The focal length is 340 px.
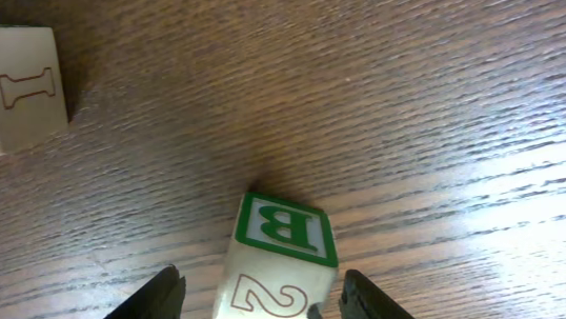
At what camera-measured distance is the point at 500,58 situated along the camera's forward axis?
0.10 meters

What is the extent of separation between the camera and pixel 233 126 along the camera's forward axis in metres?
0.11

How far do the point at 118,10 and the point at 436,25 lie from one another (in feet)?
0.29

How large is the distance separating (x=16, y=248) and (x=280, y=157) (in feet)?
0.37

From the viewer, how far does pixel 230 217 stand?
0.12 meters

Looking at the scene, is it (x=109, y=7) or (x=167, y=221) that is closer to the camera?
(x=109, y=7)

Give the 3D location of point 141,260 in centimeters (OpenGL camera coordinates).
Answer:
(-5.5, -3.9, -12.8)

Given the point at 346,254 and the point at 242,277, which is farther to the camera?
the point at 346,254

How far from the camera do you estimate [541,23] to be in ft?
0.32

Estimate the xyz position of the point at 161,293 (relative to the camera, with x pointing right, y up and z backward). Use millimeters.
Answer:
(-28, -30, -75)

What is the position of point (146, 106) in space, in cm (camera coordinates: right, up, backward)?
(-4.3, 1.7, -10.6)

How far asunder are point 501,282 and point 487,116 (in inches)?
2.51

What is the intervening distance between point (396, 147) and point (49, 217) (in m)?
0.13

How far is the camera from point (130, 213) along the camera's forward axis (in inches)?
4.72

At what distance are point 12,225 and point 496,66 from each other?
17.4cm

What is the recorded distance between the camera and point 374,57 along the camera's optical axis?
0.10 meters

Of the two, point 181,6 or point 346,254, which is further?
point 346,254

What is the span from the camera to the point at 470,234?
12.0 centimetres

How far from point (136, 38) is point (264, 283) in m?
0.08

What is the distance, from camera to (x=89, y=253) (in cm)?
12.7

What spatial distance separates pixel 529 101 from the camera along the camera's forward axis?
0.10 meters
